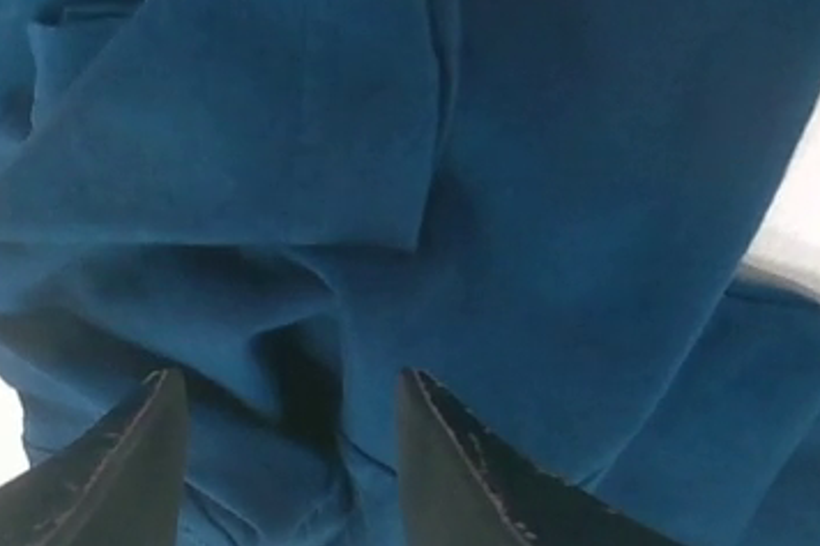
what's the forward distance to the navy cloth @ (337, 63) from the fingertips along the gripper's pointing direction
45 mm
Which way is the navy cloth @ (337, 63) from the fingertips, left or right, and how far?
right: 9 mm
